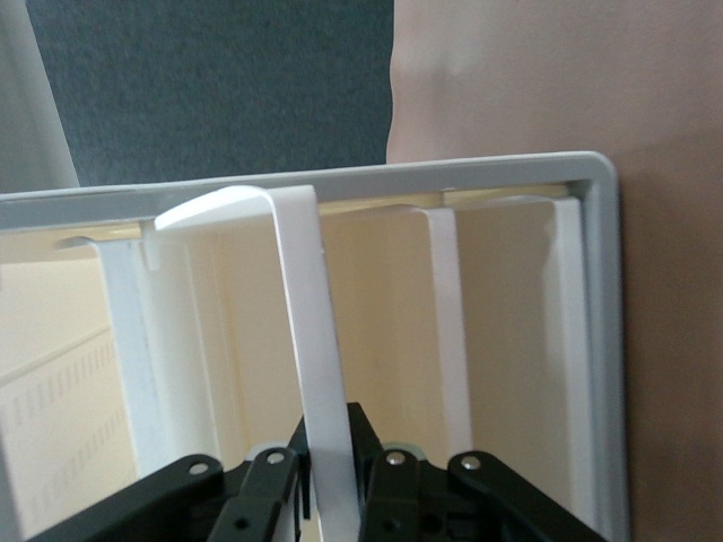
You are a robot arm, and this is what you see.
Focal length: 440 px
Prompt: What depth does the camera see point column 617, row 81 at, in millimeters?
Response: about 202 mm

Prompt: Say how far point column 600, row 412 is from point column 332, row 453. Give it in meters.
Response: about 0.153 m

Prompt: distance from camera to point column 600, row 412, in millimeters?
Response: about 213 mm

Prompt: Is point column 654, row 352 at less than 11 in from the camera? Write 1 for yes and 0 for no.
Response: 1

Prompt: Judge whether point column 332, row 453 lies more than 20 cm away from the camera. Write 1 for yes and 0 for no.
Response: 0

